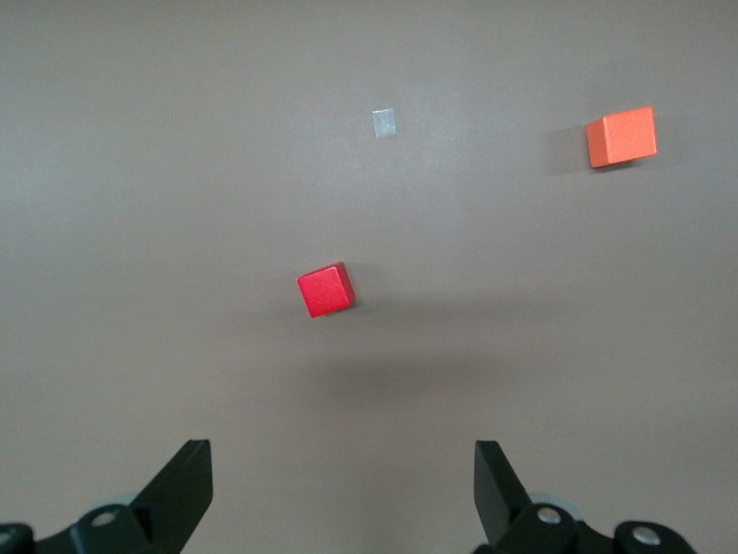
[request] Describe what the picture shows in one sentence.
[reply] A red block and an orange block sit on a plain grey surface near a small pale square patch, with two black gripper fingers at the bottom edge.
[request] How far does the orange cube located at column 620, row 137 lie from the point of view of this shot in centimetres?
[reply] 46.0
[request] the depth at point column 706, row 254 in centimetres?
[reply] 50.8
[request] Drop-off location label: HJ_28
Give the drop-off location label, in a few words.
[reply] HJ_28
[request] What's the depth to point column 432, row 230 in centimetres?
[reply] 52.9
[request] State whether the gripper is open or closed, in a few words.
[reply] It is open.
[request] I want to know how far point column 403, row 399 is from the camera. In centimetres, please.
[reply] 56.4
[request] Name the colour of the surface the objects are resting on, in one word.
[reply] Grey
